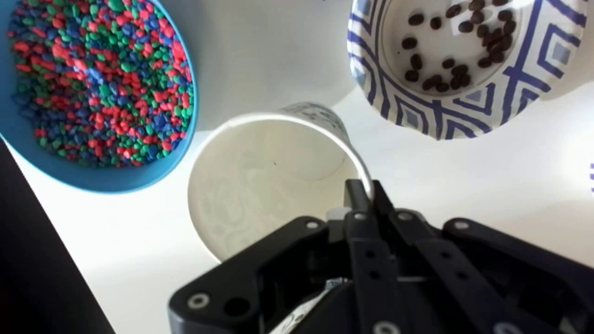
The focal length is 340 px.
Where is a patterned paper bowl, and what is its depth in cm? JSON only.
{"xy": [462, 112], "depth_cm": 25.8}
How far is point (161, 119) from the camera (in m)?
0.271
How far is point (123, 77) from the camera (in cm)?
26.8
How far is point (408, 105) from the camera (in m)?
0.259
